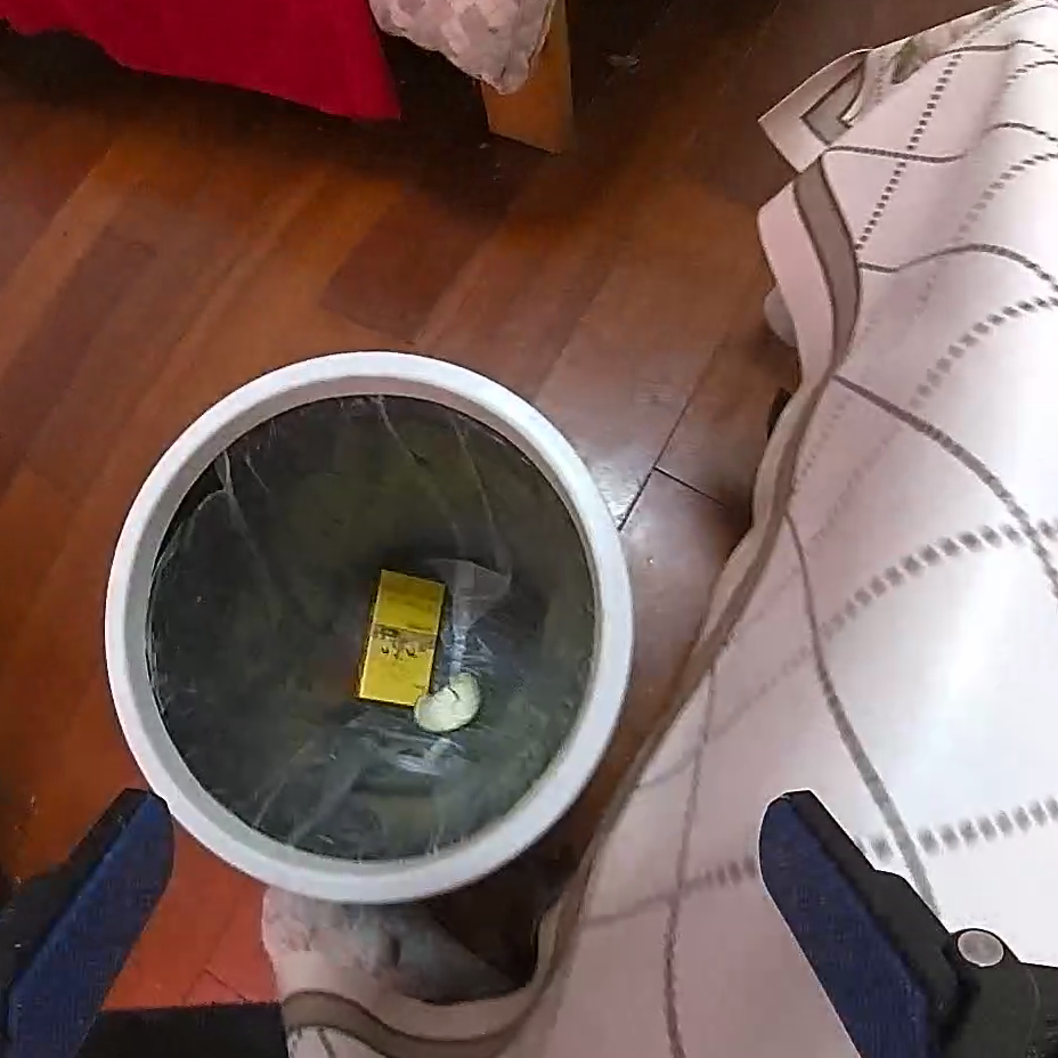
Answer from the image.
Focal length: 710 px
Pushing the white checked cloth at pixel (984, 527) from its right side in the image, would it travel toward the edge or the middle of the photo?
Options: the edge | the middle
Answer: the middle
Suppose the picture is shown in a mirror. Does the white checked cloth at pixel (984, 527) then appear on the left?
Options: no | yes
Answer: yes
